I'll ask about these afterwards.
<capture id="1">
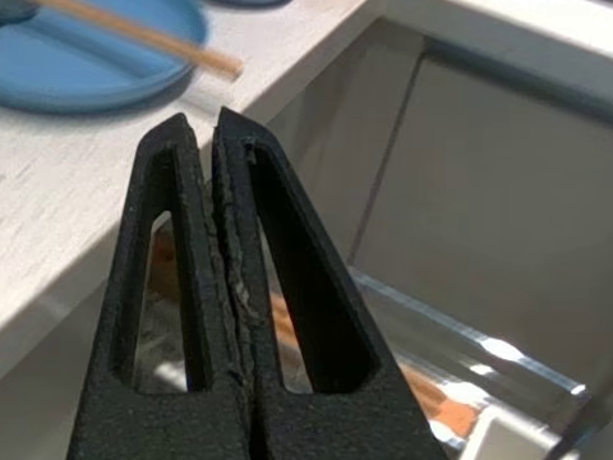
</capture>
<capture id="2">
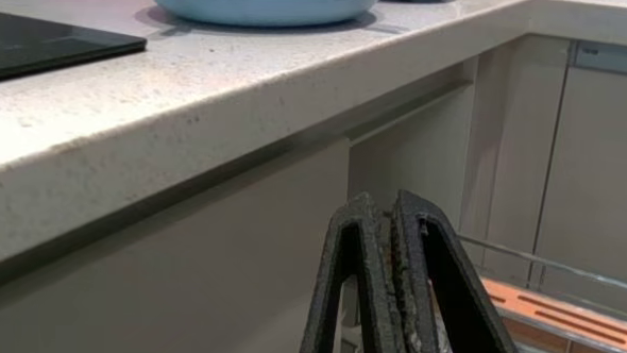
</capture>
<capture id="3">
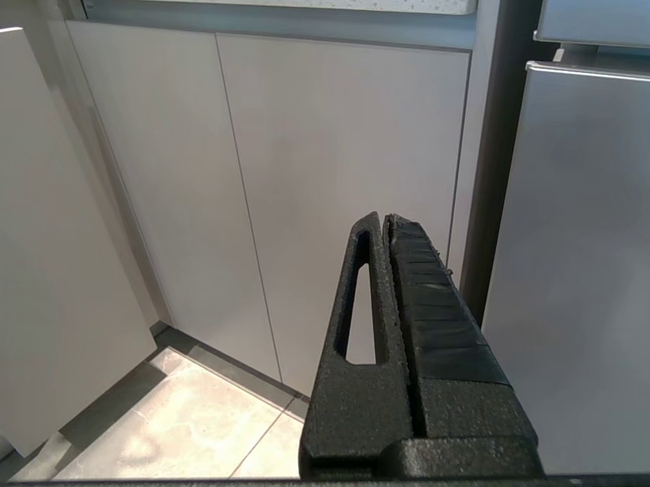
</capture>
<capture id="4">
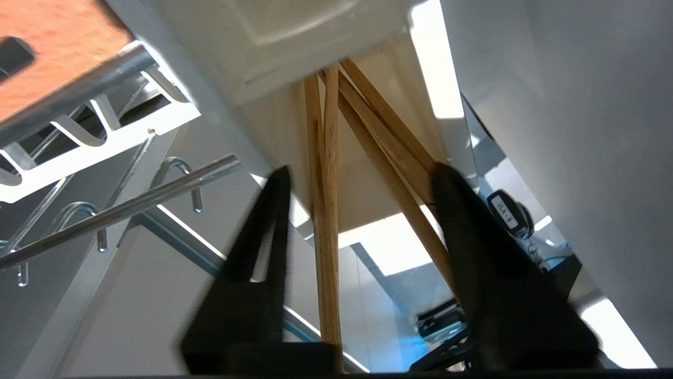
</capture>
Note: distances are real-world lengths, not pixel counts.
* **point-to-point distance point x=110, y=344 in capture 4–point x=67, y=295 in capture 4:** 56 millimetres
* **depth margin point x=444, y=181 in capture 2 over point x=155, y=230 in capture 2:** 455 millimetres
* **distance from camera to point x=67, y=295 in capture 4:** 288 millimetres
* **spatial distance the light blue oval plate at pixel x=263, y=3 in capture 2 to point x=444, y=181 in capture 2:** 404 millimetres
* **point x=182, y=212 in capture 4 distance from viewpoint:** 421 millimetres
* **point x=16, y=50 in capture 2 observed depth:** 408 millimetres
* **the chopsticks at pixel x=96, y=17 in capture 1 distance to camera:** 542 millimetres
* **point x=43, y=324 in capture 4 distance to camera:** 270 millimetres
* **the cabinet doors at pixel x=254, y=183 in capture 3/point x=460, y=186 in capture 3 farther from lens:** The cabinet doors at pixel x=254, y=183 in capture 3
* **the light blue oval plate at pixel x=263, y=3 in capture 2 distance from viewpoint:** 512 millimetres
